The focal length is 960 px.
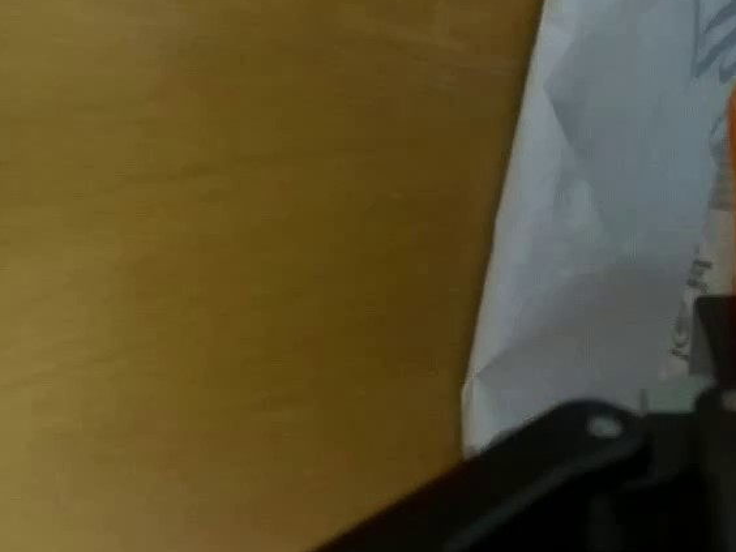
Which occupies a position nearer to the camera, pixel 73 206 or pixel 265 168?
pixel 73 206

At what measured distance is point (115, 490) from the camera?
188 millimetres

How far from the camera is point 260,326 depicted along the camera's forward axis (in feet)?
0.656

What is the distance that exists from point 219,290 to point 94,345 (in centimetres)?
2.5

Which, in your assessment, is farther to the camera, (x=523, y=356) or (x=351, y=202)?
(x=523, y=356)

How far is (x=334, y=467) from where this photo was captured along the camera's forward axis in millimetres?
220

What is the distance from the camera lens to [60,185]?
0.171 m

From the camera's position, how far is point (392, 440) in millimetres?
229

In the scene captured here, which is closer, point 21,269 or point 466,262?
point 21,269

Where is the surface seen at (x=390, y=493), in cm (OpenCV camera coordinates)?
(0.6, 5.2, 23.2)

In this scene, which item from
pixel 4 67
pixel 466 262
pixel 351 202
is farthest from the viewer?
pixel 466 262

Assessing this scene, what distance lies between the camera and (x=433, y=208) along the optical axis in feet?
0.728

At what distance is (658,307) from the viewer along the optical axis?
0.256 meters

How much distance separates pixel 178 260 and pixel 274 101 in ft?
0.116

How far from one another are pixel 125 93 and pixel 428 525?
10.4 centimetres

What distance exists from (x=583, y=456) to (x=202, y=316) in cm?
9.9

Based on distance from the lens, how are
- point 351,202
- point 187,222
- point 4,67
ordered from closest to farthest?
point 4,67, point 187,222, point 351,202

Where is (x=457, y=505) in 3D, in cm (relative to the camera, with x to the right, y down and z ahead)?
(1.0, 2.5, 10.4)

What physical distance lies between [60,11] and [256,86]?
0.120 feet

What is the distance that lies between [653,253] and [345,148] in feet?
0.321

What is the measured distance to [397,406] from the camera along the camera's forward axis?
0.228 metres

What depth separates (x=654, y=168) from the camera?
0.260 metres

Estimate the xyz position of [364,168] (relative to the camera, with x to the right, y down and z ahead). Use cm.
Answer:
(0.0, -2.3, 20.8)
